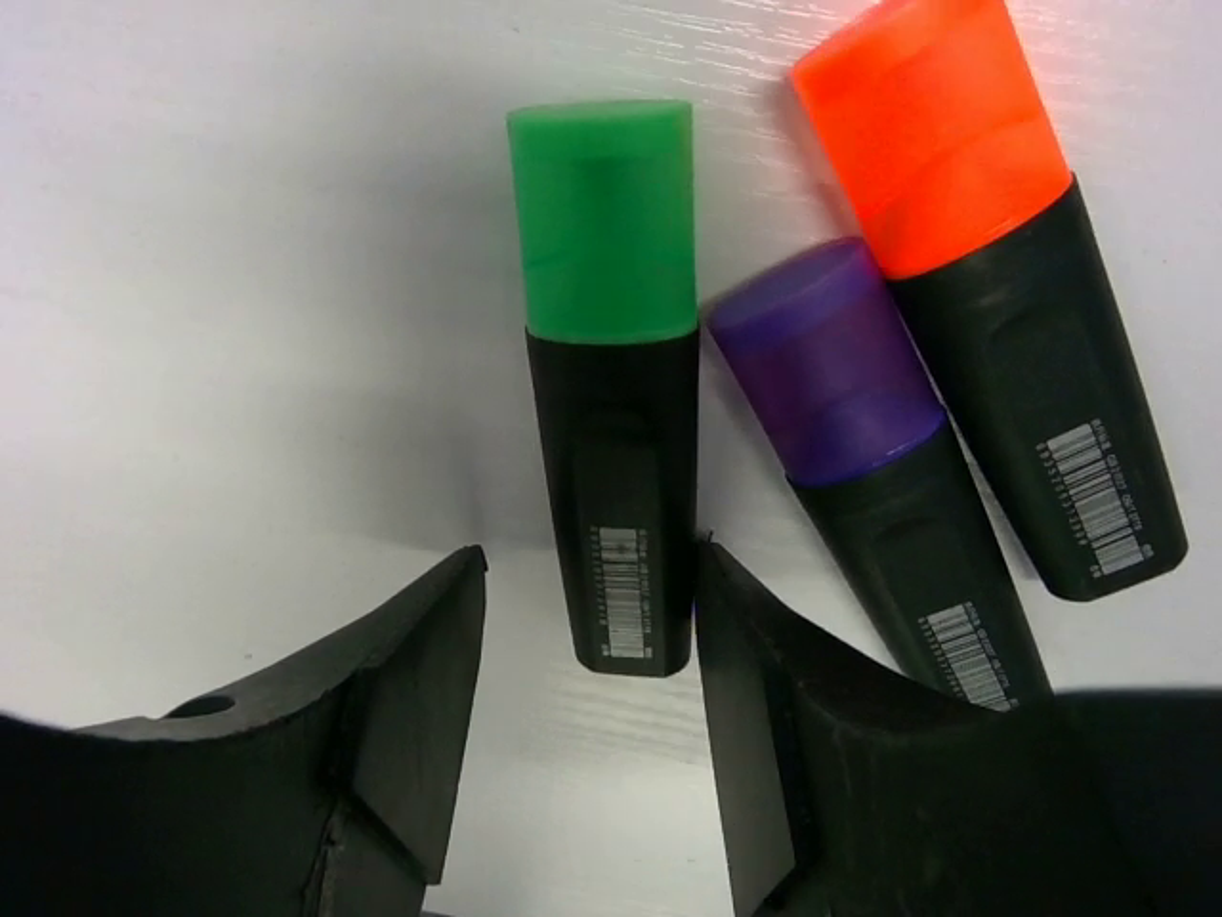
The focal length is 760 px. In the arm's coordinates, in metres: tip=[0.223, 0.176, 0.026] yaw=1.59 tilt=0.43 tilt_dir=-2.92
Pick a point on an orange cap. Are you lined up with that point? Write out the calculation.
Orange cap: at (919, 96)
Where the gripper would land: (588, 561)
Error right in the image ≈ 0.047 m
Error up in the image ≈ 0.082 m
Image right, in the arm's axes = (cos(yaw), sin(yaw)) = (cos(1.59), sin(1.59)) = (-0.019, 1.000)
Image up, in the arm's axes = (-sin(yaw), cos(yaw)) = (-1.000, -0.019)
Move = error right * image right + error up * image up = 0.047 * (-0.019, 1.000) + 0.082 * (-1.000, -0.019) = (-0.083, 0.045) m
New position = tip + move = (0.223, 0.176) + (-0.083, 0.045) = (0.140, 0.221) m
Length of the move = sqrt((-0.083)^2 + 0.045^2) = 0.094 m
Lined up (within 0.02 m)? 0.094 >= 0.02, so no
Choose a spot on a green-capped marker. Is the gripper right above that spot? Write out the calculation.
Green-capped marker: at (600, 167)
Where the gripper would land: (588, 561)
Error right in the image ≈ 0.005 m
Error up in the image ≈ 0.074 m
Image right, in the arm's axes = (cos(yaw), sin(yaw)) = (cos(1.59), sin(1.59)) = (-0.019, 1.000)
Image up, in the arm's axes = (-sin(yaw), cos(yaw)) = (-1.000, -0.019)
Move = error right * image right + error up * image up = 0.005 * (-0.019, 1.000) + 0.074 * (-1.000, -0.019) = (-0.074, 0.004) m
New position = tip + move = (0.223, 0.176) + (-0.074, 0.004) = (0.149, 0.180) m
Length of the move = sqrt((-0.074)^2 + 0.004^2) = 0.074 m
Lined up (within 0.02 m)? 0.074 >= 0.02, so no
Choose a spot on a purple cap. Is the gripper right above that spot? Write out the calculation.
Purple cap: at (812, 339)
Where the gripper would land: (588, 561)
Error right in the image ≈ 0.036 m
Error up in the image ≈ 0.050 m
Image right, in the arm's axes = (cos(yaw), sin(yaw)) = (cos(1.59), sin(1.59)) = (-0.019, 1.000)
Image up, in the arm's axes = (-sin(yaw), cos(yaw)) = (-1.000, -0.019)
Move = error right * image right + error up * image up = 0.036 * (-0.019, 1.000) + 0.050 * (-1.000, -0.019) = (-0.051, 0.035) m
New position = tip + move = (0.223, 0.176) + (-0.051, 0.035) = (0.172, 0.211) m
Length of the move = sqrt((-0.051)^2 + 0.035^2) = 0.062 m
Lined up (within 0.02 m)? 0.062 >= 0.02, so no
